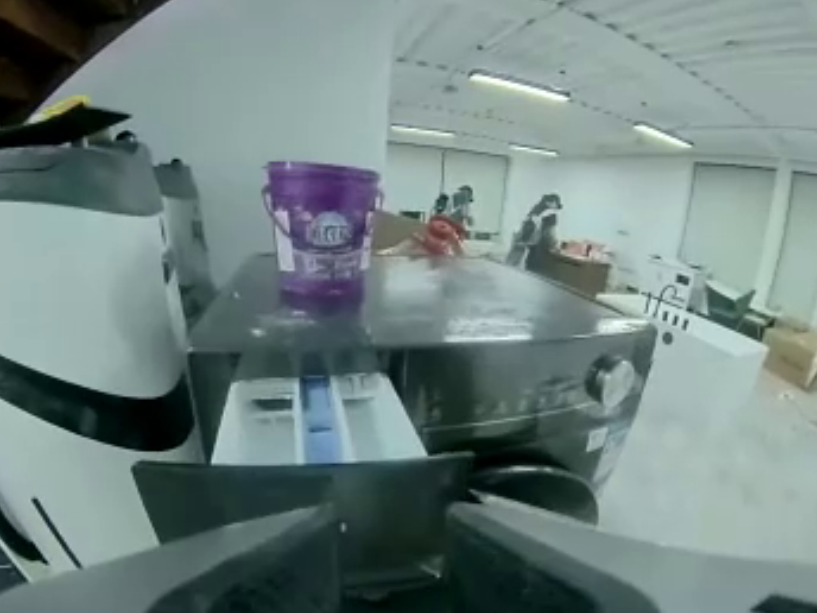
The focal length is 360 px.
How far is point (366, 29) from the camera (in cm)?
145.0
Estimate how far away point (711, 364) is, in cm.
200.9
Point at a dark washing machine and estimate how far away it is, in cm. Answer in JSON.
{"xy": [514, 371], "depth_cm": 38.6}
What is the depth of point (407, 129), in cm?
553.3
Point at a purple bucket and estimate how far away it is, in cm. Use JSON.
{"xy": [324, 207], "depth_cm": 45.9}
